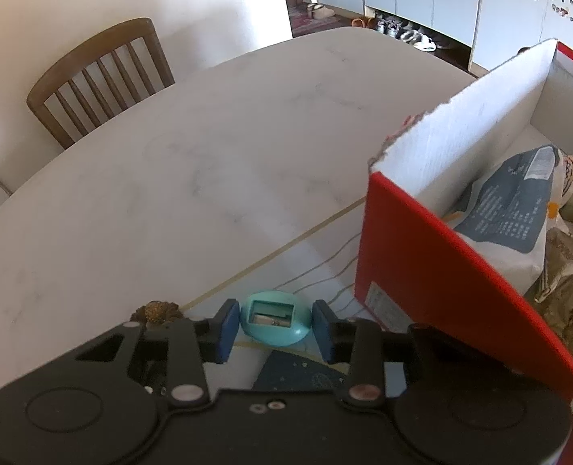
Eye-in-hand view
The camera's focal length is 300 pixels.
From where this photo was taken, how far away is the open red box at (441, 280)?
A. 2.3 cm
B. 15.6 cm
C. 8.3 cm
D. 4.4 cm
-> C.
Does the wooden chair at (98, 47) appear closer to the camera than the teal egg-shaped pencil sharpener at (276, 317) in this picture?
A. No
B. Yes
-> A.
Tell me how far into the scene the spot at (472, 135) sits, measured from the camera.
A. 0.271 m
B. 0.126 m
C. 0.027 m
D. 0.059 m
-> B.
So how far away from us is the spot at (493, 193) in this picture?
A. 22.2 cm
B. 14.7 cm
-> B.
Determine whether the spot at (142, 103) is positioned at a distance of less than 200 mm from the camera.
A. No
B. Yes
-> A.
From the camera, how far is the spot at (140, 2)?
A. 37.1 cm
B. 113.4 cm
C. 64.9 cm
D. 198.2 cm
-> C.
